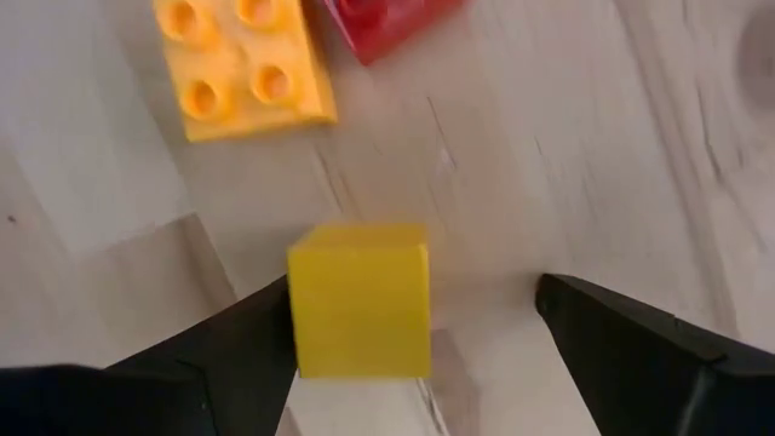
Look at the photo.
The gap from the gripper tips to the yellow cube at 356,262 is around 1.4 in.
